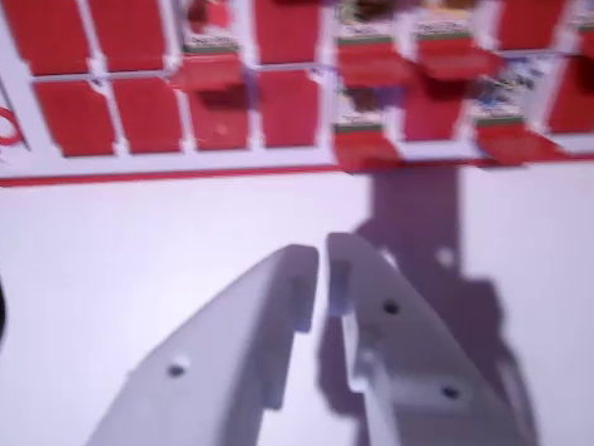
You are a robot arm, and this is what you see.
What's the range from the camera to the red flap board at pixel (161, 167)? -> 21.1cm.
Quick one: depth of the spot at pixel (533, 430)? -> 20.5cm.
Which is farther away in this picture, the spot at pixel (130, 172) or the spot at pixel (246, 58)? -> The spot at pixel (130, 172).
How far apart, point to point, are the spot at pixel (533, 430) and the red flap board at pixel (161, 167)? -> 21.1cm.
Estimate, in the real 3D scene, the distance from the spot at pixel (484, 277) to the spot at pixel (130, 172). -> 18.0cm.
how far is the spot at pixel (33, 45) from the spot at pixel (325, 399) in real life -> 20.0cm.
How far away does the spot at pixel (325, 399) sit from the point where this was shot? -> 20.5cm.
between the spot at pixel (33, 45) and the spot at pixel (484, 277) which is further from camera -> The spot at pixel (484, 277).
